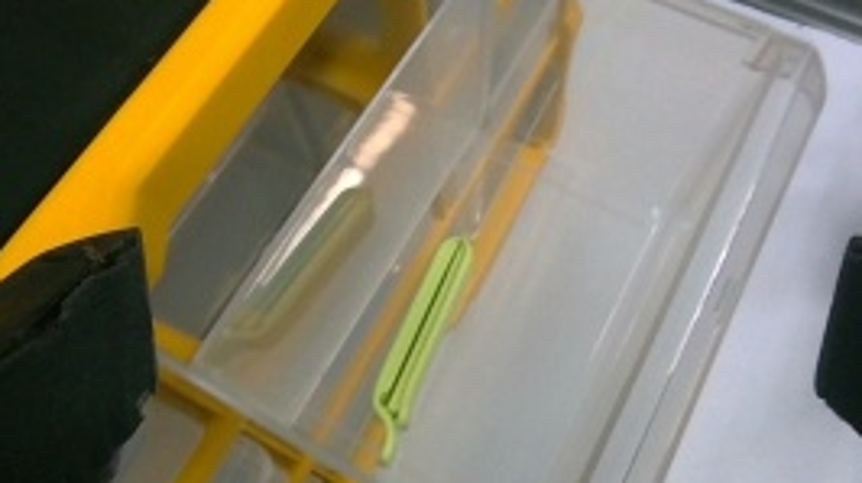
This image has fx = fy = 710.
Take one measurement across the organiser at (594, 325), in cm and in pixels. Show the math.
Physical size: about 8.1 cm
Edges: (344, 143), (714, 338)
Size in pixels = sqrt((714 - 344)^2 + (338 - 143)^2) = 418 px
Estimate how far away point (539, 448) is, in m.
0.395
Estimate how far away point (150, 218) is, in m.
0.121
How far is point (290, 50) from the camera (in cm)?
13.9
